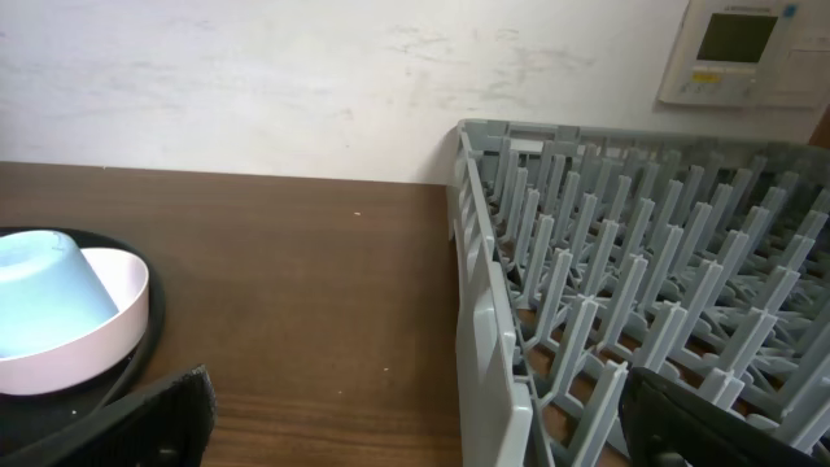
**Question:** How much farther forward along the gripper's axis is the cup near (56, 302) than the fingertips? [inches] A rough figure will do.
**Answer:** Around 6 inches to go.

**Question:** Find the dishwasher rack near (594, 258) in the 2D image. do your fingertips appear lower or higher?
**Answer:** In the 2D image, the fingertips appear lower than the dishwasher rack near (594, 258).

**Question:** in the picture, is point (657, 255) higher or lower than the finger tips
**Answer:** Point (657, 255) is higher in the picture.

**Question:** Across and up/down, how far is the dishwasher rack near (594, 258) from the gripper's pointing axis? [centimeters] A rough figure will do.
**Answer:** The alignment correction needed for the dishwasher rack near (594, 258) in gripper coordinates is 16 centimeters right and 10 centimeters down.

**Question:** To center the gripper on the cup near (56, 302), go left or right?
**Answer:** Left, no doubt.

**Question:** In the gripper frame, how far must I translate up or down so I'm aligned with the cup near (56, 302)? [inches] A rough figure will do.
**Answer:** The up/down offset of the cup near (56, 302) from the tool axis, in the gripper's own frame, is 3 inches down.

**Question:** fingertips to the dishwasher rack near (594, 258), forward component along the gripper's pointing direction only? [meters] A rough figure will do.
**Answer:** 0.26 meters along the approach axis.

